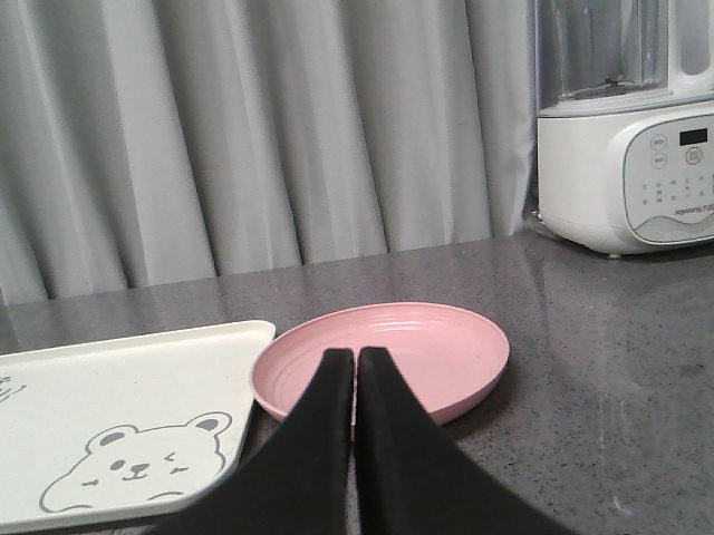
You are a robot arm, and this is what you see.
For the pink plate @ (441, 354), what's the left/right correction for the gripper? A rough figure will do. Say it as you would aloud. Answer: Right seven centimetres.
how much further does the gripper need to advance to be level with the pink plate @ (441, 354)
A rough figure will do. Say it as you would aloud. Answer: Twenty-nine centimetres.
